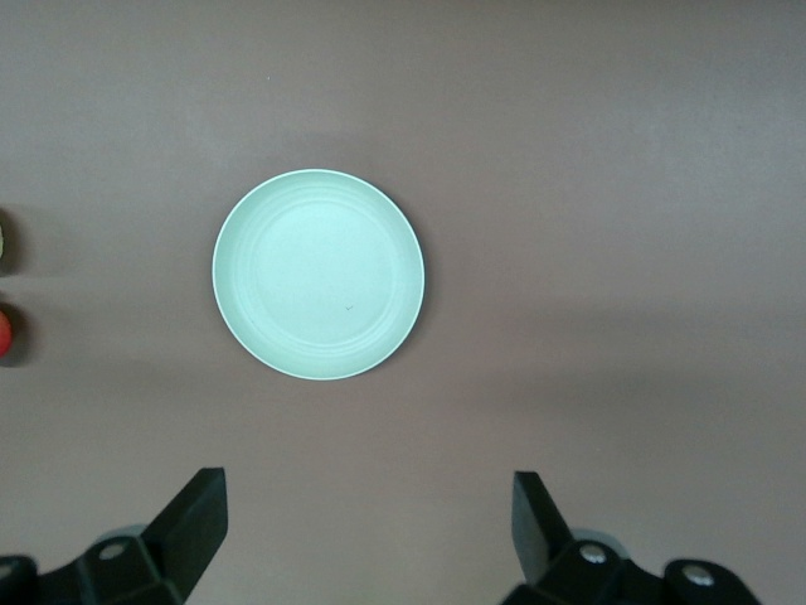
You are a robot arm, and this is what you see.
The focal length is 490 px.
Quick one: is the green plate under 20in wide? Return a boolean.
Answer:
True
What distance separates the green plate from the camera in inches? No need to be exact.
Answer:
21in.
